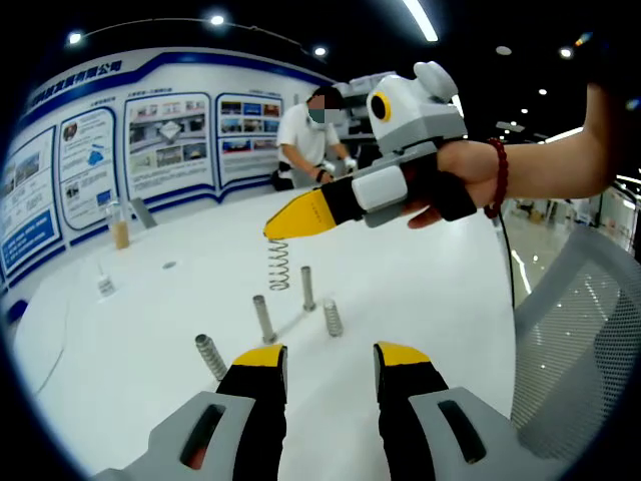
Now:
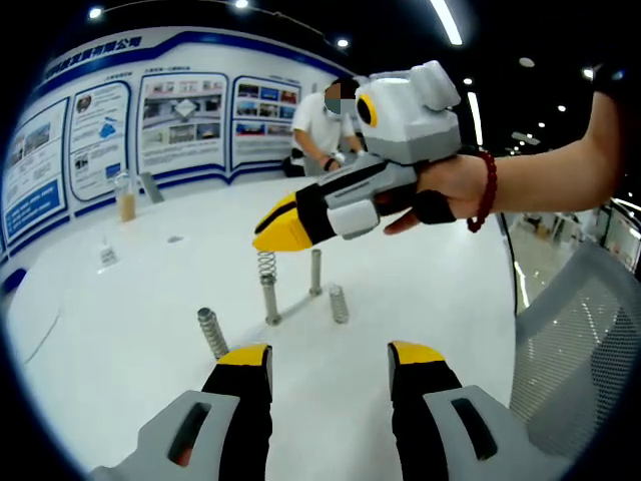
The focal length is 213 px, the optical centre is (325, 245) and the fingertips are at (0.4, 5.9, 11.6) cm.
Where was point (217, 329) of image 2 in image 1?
[216, 353]
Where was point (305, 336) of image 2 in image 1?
[303, 351]
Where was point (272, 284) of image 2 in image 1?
[264, 304]
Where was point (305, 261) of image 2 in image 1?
[296, 277]
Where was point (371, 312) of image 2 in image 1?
[365, 322]
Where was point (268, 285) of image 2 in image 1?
[261, 305]
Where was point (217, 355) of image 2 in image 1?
[218, 377]
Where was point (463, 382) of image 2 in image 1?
[449, 384]
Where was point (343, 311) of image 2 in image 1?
[337, 325]
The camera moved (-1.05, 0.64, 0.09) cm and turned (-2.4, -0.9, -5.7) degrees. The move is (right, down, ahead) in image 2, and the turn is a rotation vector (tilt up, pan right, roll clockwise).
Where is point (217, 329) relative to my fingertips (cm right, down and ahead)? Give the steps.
Match in image 1: (216, 353)
Lens distortion: too large to triangulate
Depth by eye ≈ 14.8 cm
Right of the camera ≈ -8.8 cm
Down from the camera ≈ 6.8 cm
From the fingertips = (right, down, depth) − fingertips = (-8.8, 6.8, 14.8) − (0.4, 5.9, 11.6) = (-9.2, 0.9, 3.2) cm
If I closed now, would that point be between the fingertips? no
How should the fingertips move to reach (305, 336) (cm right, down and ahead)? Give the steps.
Match in image 1: (303, 351)
Lens distortion: small
With the camera's turn undone = (303, 351) rotated by (2.4, 0.9, 5.7) degrees = (297, 337)
Disparity in x = 297 − 305 = -8 px, too small to triangulate
Depth by eye ≈ 19.8 cm
Right of the camera ≈ -2.0 cm
Down from the camera ≈ 9.0 cm
From the fingertips = (right, down, depth) − fingertips = (-2.0, 9.0, 19.8) − (0.4, 5.9, 11.6) = (-2.4, 3.1, 8.2) cm
If I closed now, would that point be between the fingertips? no
